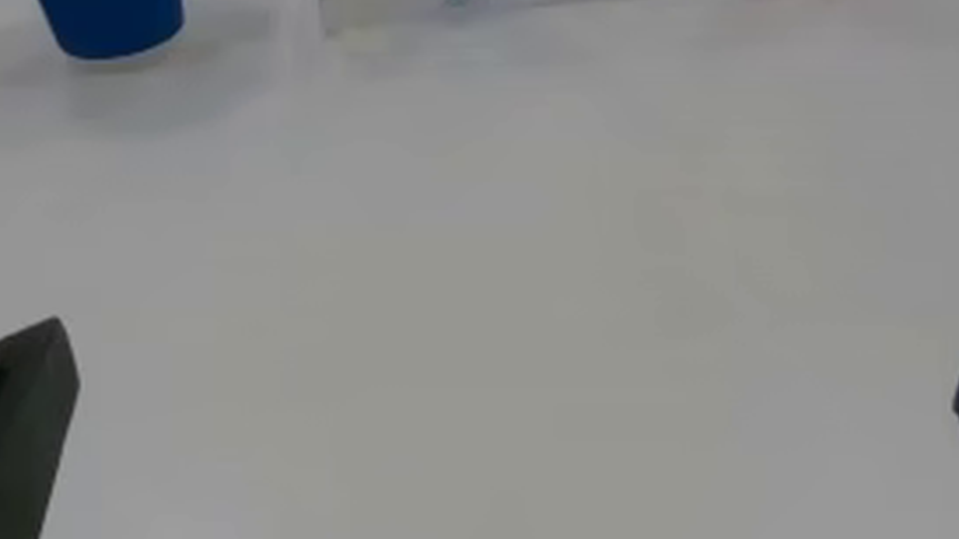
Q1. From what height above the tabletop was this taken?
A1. The camera is at 22.4 cm.

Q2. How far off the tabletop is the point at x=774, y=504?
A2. It's 0.0 cm up.

